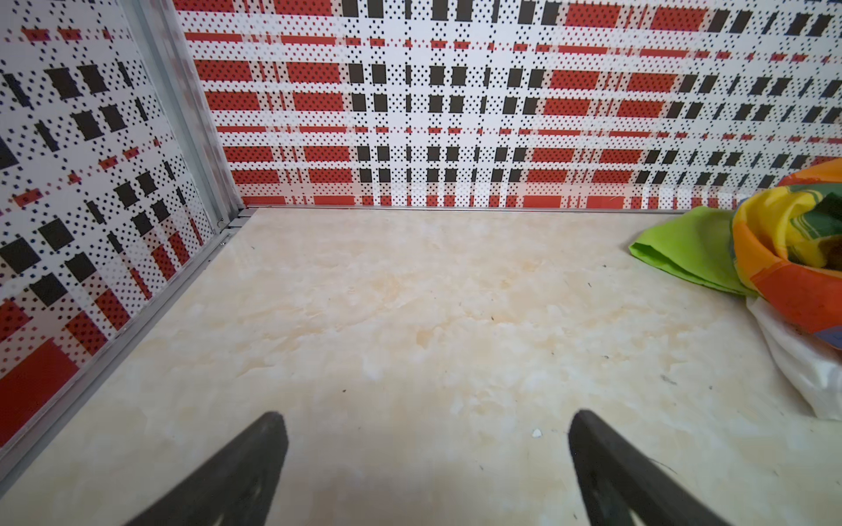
Query: If you guide a person sharing the camera's view toward the lime-green garment at column 685, row 247 by clock directions, with 12 straight ahead, is it closer to 9 o'clock or 3 o'clock? Answer in JSON.
Result: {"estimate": "3 o'clock"}
Query: I want a half-size crop that includes the part of the lime-green garment at column 685, row 247. Which half do I discard, left or right? Answer in JSON.
Result: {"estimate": "left"}
Query: The rainbow patchwork cloth at column 767, row 214 lands on which side, right or left, if the image is flipped side-to-side? Answer in JSON.
Result: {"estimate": "left"}
Query: In the picture, is moving to the rainbow patchwork cloth at column 767, row 214 from the centre a move away from or towards the left edge? Answer in JSON.
Result: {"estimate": "away from"}
